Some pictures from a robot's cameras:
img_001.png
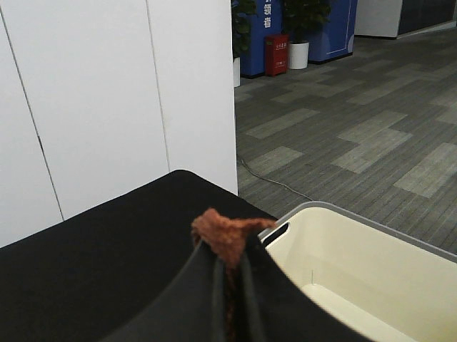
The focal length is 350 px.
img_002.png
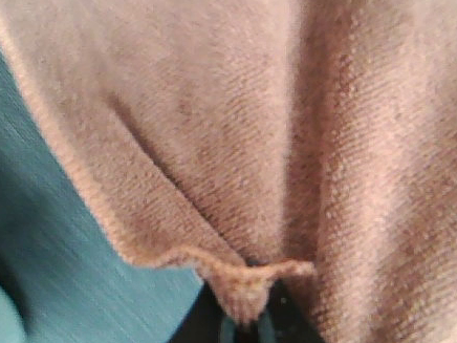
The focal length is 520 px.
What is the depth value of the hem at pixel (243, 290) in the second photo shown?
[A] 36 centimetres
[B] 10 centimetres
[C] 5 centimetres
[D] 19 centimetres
[B] 10 centimetres
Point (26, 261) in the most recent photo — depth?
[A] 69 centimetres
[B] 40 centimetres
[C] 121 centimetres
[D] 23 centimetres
[D] 23 centimetres
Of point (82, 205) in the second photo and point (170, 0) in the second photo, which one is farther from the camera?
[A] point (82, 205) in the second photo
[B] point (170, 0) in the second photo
[A] point (82, 205) in the second photo
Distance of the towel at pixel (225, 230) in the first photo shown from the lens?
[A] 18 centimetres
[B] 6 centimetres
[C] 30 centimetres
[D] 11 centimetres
[D] 11 centimetres
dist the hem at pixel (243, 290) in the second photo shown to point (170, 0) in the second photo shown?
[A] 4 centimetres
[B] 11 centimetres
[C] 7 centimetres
[B] 11 centimetres
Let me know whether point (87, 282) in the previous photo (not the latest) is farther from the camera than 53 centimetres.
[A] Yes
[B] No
[A] Yes
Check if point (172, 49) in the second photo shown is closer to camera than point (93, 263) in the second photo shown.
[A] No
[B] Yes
[B] Yes
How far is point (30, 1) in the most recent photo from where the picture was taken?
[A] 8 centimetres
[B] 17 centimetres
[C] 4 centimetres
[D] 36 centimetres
[B] 17 centimetres
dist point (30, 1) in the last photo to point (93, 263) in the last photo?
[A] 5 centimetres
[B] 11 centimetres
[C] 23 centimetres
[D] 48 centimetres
[B] 11 centimetres
